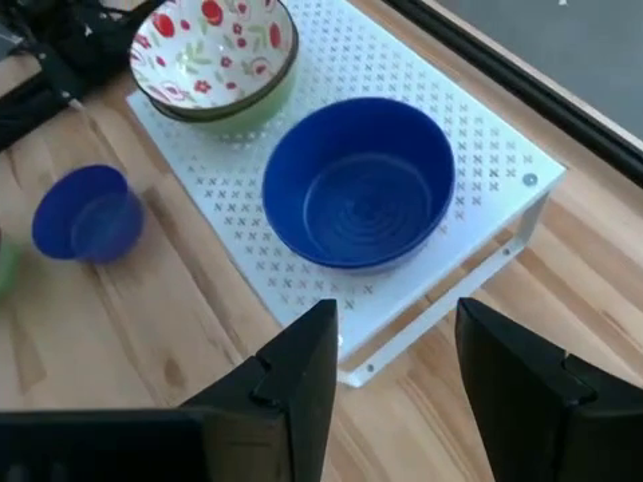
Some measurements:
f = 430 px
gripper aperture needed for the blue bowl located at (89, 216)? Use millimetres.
That'd be about 120 millimetres.

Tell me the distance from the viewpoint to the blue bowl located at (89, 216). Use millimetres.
Estimated at 529 millimetres.

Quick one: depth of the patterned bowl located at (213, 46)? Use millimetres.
About 354 millimetres from the camera.

